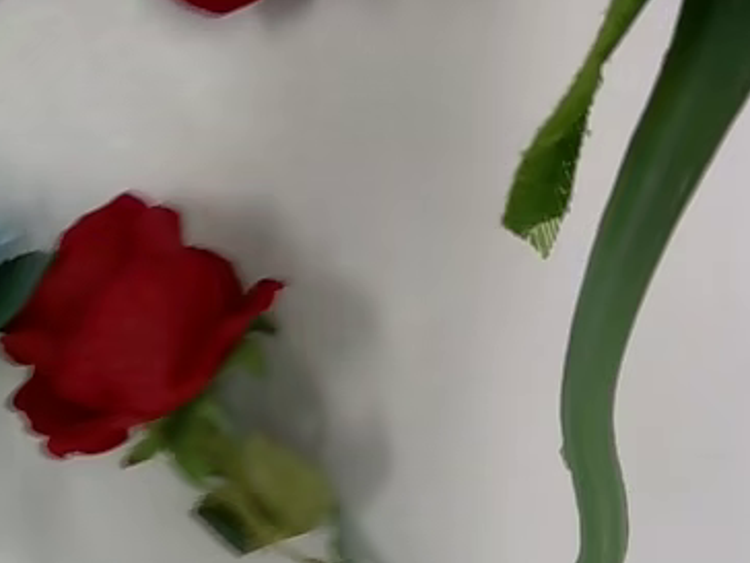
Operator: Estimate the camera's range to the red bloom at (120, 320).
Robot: I'd estimate 23.5 centimetres.
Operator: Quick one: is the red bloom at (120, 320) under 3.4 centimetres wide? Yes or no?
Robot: no
